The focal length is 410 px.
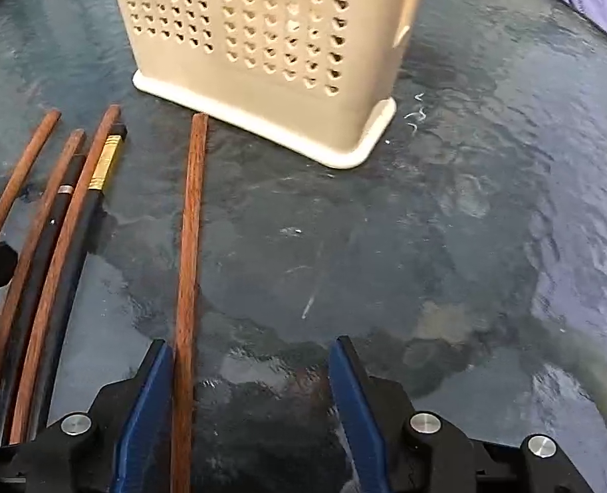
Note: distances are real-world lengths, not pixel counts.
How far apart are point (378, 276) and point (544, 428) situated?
9.0 cm

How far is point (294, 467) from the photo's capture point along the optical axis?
0.371 ft

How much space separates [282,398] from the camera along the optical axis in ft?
0.409

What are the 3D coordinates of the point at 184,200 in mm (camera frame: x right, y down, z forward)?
(-48, -19, 162)

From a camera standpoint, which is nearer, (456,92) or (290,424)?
(290,424)

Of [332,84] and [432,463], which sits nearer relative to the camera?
[432,463]

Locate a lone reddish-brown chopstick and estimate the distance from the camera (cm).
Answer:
(188, 273), 14.2 cm

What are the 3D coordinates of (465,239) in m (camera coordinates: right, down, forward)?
(0.069, -0.003, 0.164)

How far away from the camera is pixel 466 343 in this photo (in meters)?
0.139

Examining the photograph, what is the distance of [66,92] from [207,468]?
0.212 m

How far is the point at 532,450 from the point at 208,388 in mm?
97

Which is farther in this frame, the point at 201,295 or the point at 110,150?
the point at 110,150

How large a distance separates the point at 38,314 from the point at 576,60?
16.82 inches

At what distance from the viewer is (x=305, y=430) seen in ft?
0.393

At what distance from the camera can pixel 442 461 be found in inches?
2.59

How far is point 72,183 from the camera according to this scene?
15.4cm

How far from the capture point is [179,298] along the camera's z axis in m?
0.137

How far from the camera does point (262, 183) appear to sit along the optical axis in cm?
17.0
